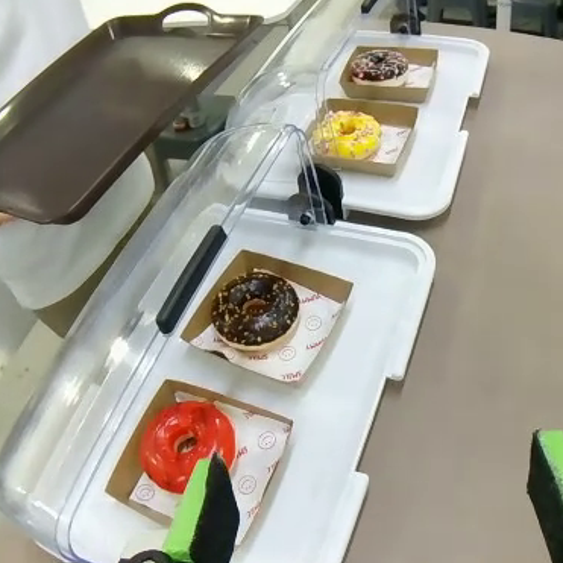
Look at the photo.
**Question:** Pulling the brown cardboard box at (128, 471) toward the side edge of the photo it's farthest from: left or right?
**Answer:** Right.

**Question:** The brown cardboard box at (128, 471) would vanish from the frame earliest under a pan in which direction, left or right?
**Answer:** Right.

